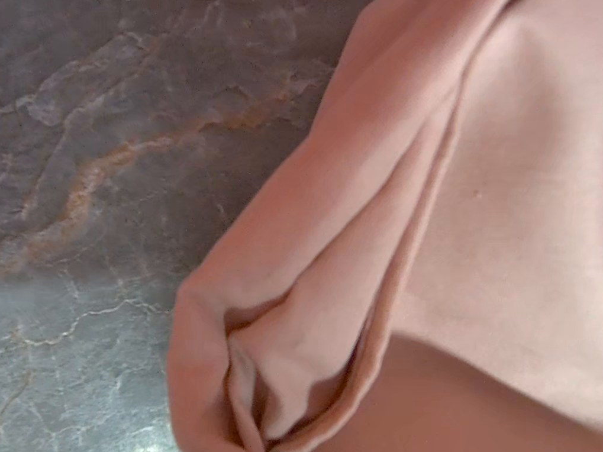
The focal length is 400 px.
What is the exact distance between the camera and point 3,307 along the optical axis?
0.410 ft

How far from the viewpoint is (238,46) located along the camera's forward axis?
0.133 meters

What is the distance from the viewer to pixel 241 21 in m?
0.132

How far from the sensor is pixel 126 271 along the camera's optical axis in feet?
0.434

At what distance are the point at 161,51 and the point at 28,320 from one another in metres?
0.096

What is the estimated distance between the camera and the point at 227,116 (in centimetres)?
13.4

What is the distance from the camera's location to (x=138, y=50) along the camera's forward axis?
0.127 m

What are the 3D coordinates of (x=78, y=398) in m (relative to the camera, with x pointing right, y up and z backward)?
(-0.081, -0.059, -0.133)

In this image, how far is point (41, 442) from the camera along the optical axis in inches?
5.18

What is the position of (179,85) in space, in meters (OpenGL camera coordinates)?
(-0.041, 0.043, -0.130)

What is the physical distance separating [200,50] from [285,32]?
0.028 m

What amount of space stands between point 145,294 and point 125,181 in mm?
37

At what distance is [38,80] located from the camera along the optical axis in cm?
12.1

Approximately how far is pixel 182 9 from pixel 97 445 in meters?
0.146

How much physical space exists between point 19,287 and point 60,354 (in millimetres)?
26

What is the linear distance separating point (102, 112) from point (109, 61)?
15 mm

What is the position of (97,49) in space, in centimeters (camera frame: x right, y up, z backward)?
(-6.5, 5.2, -12.4)

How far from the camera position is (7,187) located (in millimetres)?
122
